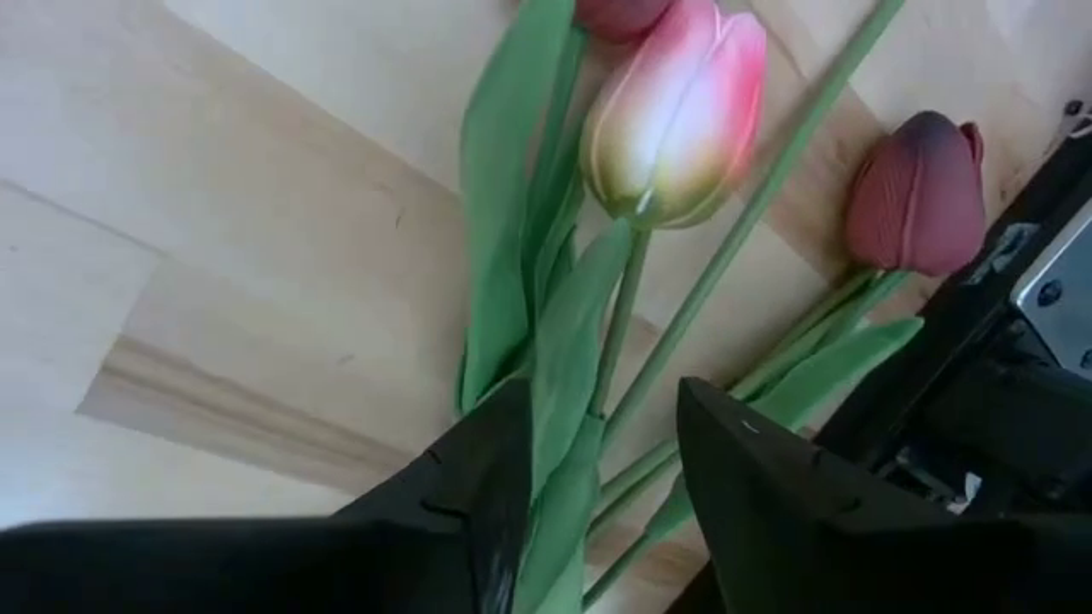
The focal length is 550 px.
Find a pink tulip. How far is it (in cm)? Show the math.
Pixel: (673, 118)
Endpoints: (604, 88), (753, 142)
Apparent size = sqrt((753 - 604)**2 + (142 - 88)**2) = 158 px
Actual size ~ 3.2 cm
Depth = focal length * actual size / apparent size = 550 * 3.2 / 158 = 11.1 cm
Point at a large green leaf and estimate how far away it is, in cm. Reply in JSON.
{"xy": [570, 326], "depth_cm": 13.0}
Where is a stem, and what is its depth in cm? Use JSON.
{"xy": [865, 36], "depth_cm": 15.4}
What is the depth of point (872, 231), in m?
0.17
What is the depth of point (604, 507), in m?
0.19
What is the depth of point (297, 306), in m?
0.13
